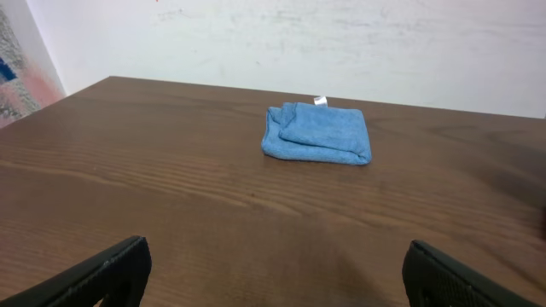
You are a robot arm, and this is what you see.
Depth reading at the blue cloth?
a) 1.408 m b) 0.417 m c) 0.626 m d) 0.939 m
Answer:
b
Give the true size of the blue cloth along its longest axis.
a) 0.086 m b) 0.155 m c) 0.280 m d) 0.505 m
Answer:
b
